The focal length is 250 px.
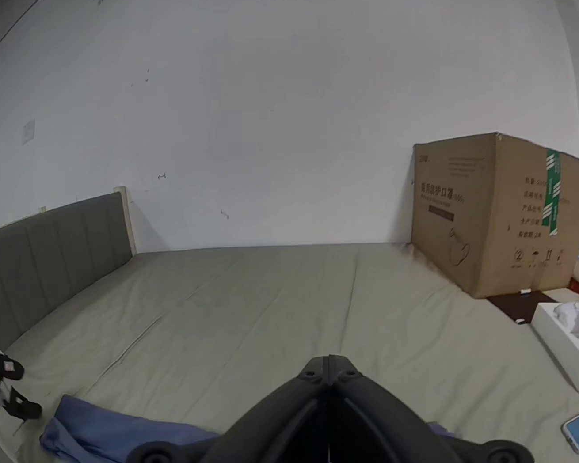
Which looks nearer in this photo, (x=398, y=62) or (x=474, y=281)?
(x=474, y=281)

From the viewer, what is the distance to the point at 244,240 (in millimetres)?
1242

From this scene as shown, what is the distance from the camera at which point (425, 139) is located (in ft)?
3.431

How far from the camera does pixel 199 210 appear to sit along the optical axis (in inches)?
48.27

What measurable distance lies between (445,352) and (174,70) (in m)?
1.569

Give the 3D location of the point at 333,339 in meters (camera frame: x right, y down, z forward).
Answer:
(0.092, 0.233, 0.501)

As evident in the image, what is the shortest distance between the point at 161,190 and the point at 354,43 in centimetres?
118.8

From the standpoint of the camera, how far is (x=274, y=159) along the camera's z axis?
3.732ft

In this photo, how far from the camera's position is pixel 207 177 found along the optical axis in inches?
46.56

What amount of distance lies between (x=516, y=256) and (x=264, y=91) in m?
1.200

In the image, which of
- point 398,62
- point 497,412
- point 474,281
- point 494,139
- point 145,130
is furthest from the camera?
point 145,130

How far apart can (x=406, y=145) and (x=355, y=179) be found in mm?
305

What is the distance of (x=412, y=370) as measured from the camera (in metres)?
0.381

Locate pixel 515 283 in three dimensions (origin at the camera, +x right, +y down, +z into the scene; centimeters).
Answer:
(71.2, 15.0, 56.2)

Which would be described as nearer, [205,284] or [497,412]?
[497,412]

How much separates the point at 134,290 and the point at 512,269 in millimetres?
1290

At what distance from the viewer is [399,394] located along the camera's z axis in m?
0.332

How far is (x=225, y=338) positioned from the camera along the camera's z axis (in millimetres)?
531

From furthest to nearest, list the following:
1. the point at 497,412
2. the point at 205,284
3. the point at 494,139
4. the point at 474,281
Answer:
the point at 205,284 > the point at 474,281 > the point at 494,139 > the point at 497,412

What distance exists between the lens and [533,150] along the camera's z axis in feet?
1.526

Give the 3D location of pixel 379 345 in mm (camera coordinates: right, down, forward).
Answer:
(183, 238, 463)

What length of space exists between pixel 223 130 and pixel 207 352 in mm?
982
